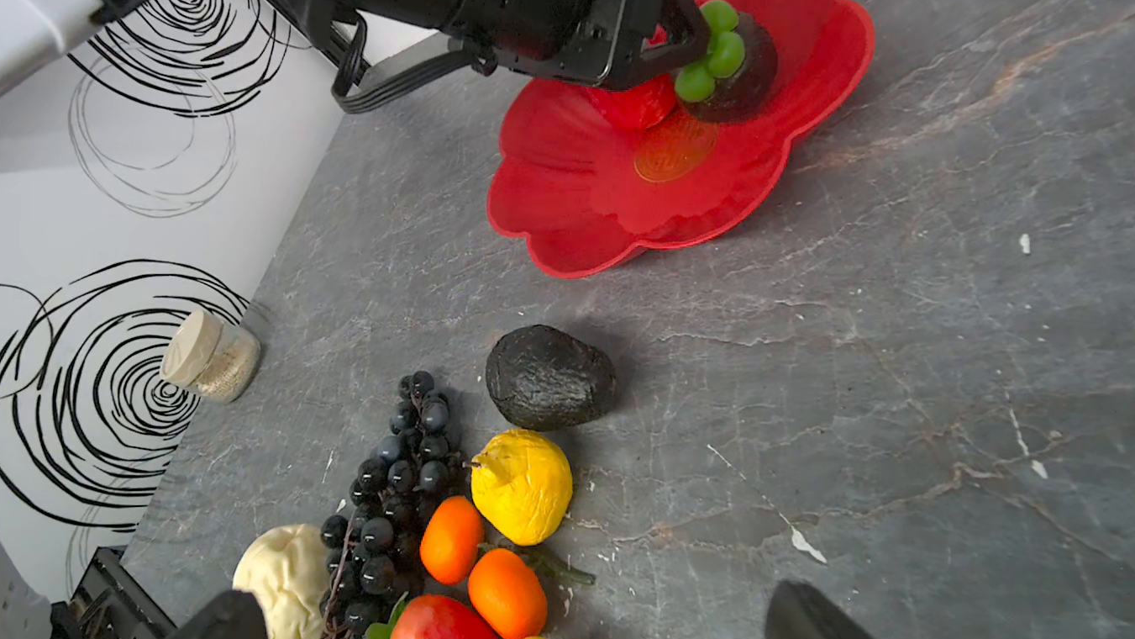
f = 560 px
Question: Scanning this photo from bottom to top, which do you reach first, the avocado at (551,377) or the cream wrinkled fruit at (282,573)?
Answer: the cream wrinkled fruit

Question: Suppose the cream wrinkled fruit at (282,573) is to be moved into the avocado at (551,377)'s column of the photo. Is the needed shift toward the right?
Answer: yes

Question: With x increasing to the right across the image, is the x-coordinate of the avocado at (551,377) less than that of the cream wrinkled fruit at (282,573)?
Answer: no

